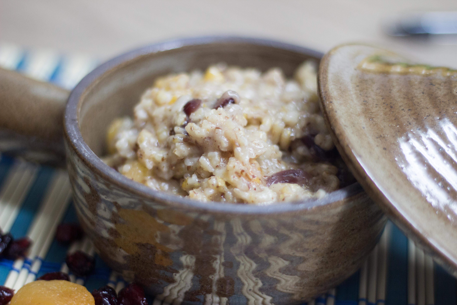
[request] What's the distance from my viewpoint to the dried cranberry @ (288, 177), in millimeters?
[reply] 252 millimeters
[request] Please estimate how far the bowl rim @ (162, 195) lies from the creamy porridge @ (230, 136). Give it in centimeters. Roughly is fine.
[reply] 4 centimeters
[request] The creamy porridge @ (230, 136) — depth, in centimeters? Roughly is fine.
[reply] 24 centimeters
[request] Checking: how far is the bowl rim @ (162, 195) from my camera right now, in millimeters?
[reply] 219 millimeters
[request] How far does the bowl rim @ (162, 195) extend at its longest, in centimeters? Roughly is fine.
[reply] 11 centimeters
